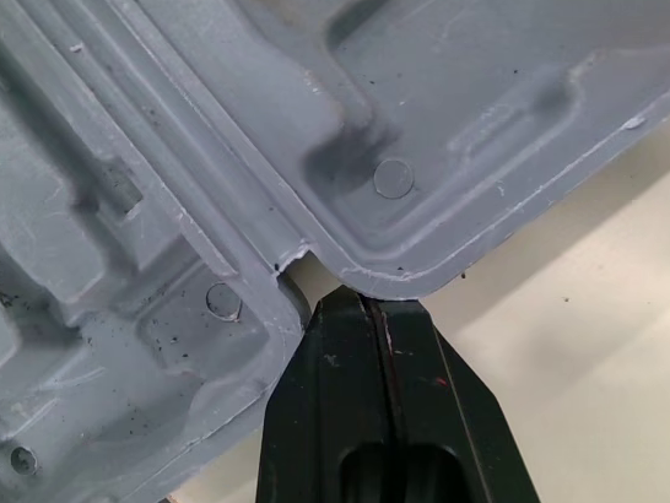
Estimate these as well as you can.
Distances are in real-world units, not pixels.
dist the point at (633, 227) to the point at (365, 60):
0.07 m
the point at (228, 103) distance from lens:
0.09 m
the point at (365, 60) distance to camera:
0.10 m
